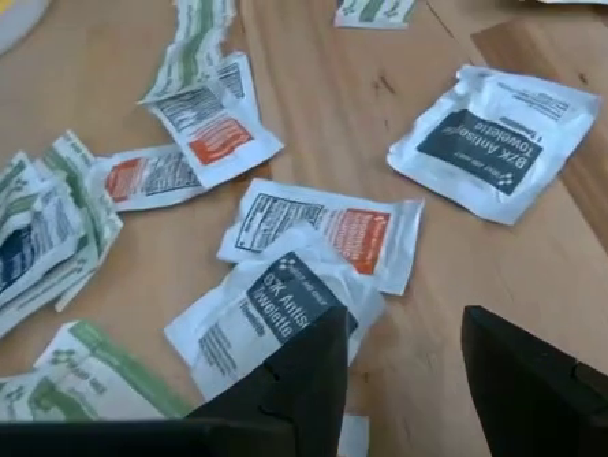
Forward gap along the gripper's pointing direction between gripper tips and the dark-labelled packet at pixel (271, 304) in inches? Number only.

0.9

How far to the side of the end effector does the dark-labelled packet at pixel (271, 304) lie in inches?

1.6 to the left

